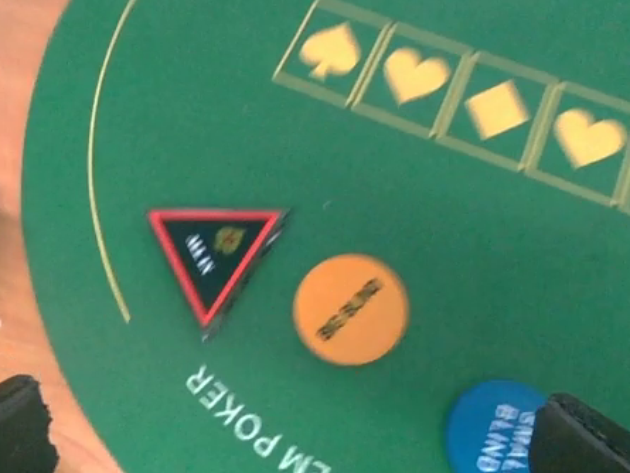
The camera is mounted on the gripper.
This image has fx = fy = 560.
What is the distance between the camera and the spot at pixel x=469, y=65 in centimeters? It's 29.0 centimetres away.
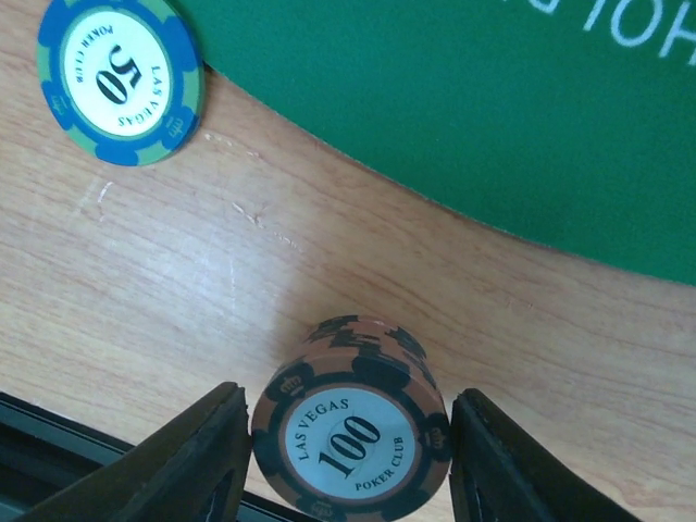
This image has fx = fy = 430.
What is the distance between the camera and the spot at pixel x=581, y=198 in centimeters? It's 9.4 centimetres away.
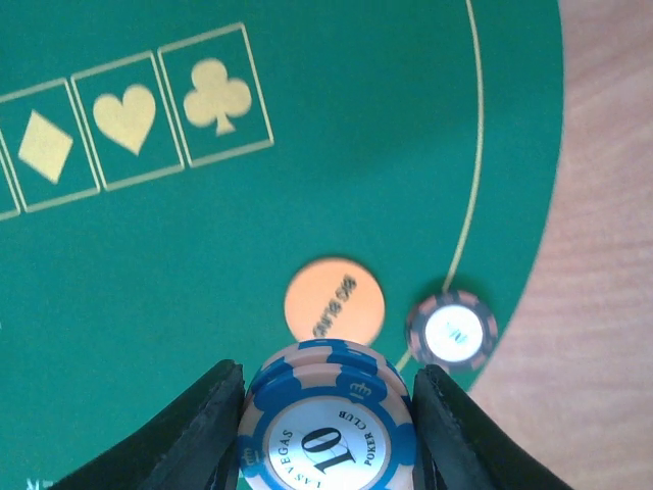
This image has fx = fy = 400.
What is the distance between the camera and the spot at pixel x=110, y=400 in centimeters? It's 21.6 centimetres away.
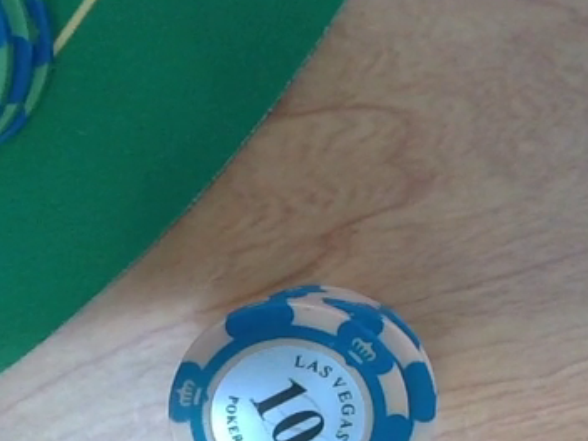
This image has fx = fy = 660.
What is the distance between the camera and the spot at pixel x=64, y=341 in centimeters? It's 12.8 centimetres away.
